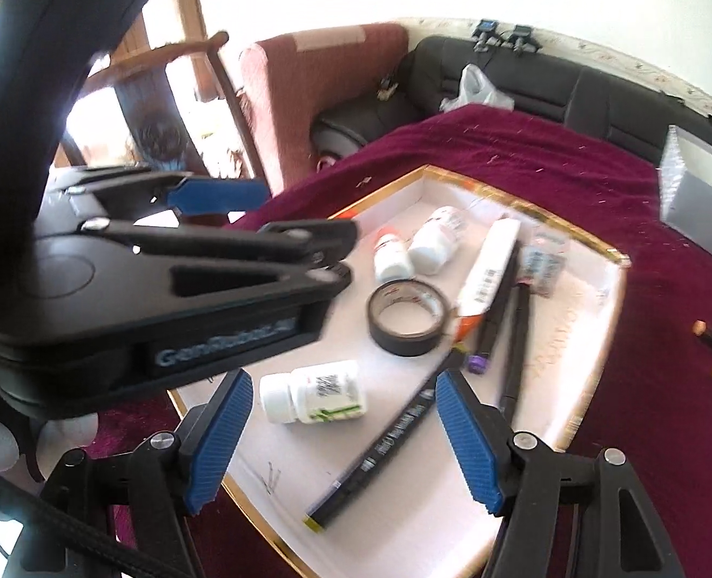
distance to pixel x=288, y=41 minus distance to pixel x=589, y=260:
0.713 metres.
sensor-to-pixel x=316, y=575 distance:
0.120 metres.
closer to camera (pixel x=471, y=478 vs pixel x=310, y=96):
Pixel x=471, y=478.
lens-to-pixel x=383, y=369 distance:
0.212 metres.
distance camera to pixel x=316, y=525:
0.141 metres.
